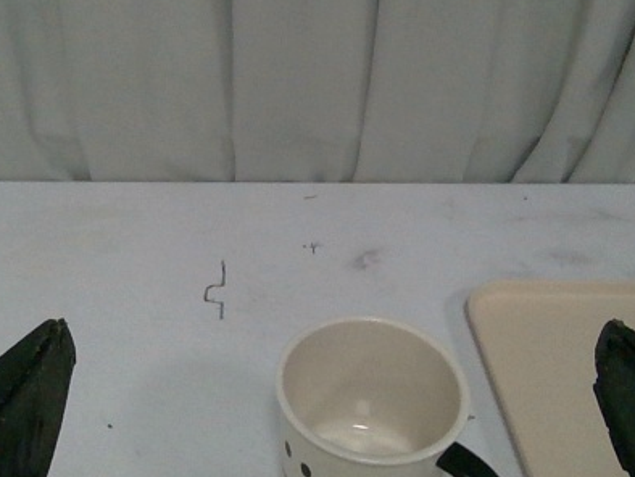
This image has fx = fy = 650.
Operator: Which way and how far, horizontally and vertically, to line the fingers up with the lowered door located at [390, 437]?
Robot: I'd need a view that shows the lowered door, and this one doesn't.
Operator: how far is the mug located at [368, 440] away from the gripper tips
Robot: That's about 0.313m.
